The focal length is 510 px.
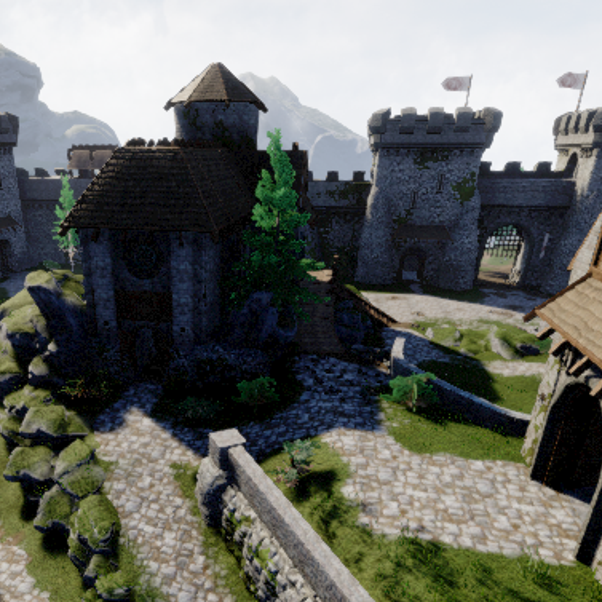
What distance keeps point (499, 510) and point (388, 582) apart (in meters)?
4.27

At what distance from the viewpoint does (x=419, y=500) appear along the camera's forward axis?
47.2ft

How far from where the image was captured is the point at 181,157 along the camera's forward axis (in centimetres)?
2286

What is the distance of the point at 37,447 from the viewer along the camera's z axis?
1909 cm

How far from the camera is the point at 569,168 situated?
62.8 m

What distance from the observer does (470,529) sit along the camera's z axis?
13.4 metres

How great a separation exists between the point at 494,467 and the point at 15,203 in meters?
60.4

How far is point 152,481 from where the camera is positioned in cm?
1778

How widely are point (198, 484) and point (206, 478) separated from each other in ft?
2.03

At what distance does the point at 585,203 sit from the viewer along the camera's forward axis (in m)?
57.2

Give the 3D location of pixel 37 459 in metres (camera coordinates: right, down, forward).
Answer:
(-10.53, 6.27, 18.44)

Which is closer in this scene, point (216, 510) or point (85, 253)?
point (216, 510)

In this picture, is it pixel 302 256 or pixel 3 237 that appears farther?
pixel 3 237

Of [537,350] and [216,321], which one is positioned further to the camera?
[537,350]

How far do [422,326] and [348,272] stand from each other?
2120 centimetres

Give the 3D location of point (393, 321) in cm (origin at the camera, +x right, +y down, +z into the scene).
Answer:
(656, 176, 3953)

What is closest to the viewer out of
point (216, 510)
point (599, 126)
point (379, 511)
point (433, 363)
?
point (379, 511)

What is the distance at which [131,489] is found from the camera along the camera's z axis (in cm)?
1722

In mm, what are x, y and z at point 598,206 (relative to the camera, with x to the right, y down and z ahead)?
(28069, -8480, 56953)

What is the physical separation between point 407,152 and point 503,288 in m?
18.8

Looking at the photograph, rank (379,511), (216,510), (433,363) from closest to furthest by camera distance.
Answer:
(379,511)
(216,510)
(433,363)

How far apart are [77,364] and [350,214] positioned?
143 feet

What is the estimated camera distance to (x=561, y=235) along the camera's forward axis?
61268 millimetres
